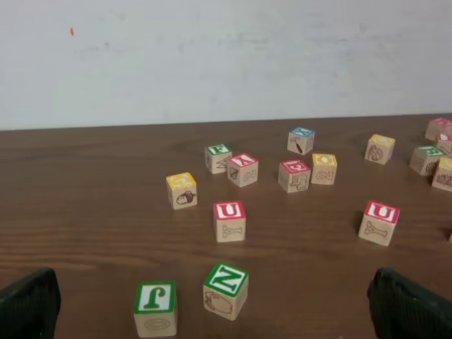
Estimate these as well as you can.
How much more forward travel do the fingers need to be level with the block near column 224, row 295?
11.5 cm
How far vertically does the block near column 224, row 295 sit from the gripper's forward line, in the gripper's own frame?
down: 12.6 cm
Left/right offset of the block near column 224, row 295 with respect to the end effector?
right: 1.1 cm
